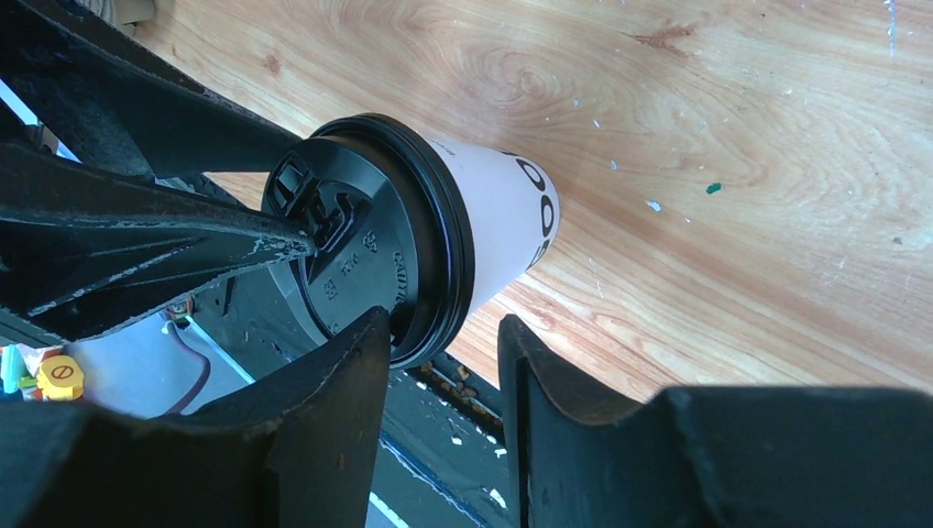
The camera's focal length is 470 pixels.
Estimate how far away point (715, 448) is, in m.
0.032
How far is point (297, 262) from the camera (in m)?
0.176
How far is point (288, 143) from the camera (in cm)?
17.4
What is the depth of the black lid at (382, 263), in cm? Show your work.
Actual size ≈ 8.6 cm
Endpoints: (334, 121), (417, 364)
Size in the image = sqrt((417 - 334)^2 + (364 - 121)^2) = 257 px
Depth = focal length * actual size / size in the image = 470 * 8.6 / 257 = 15.7 cm
